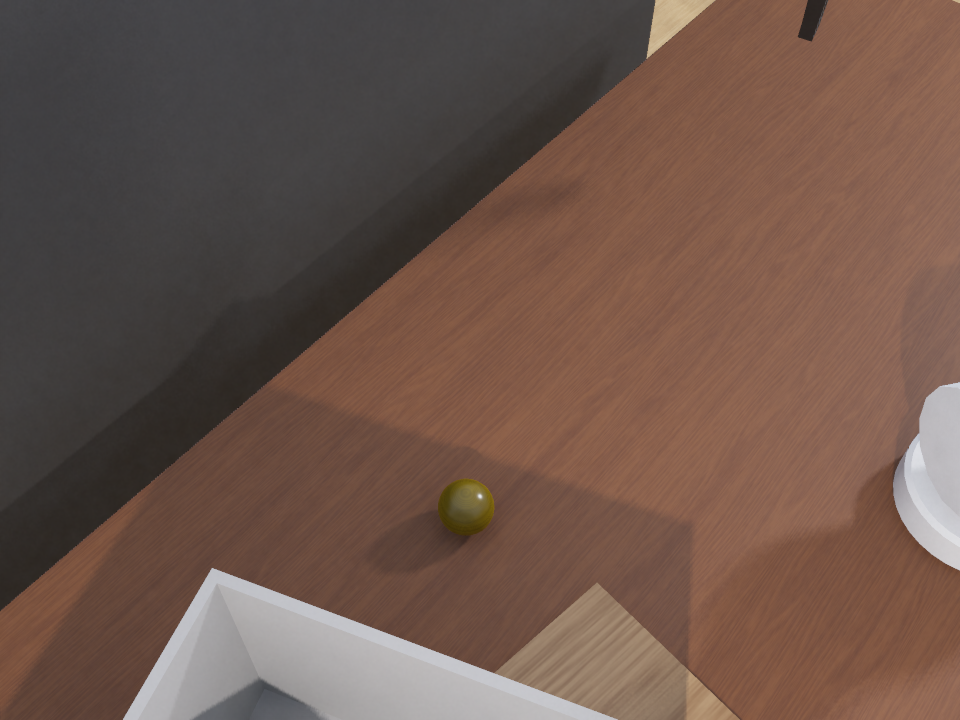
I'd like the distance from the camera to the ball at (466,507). 30.2 inches
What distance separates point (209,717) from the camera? 25.1 inches
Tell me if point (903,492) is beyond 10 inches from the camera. yes
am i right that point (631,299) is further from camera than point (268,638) yes
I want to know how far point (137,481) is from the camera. 44.3 inches
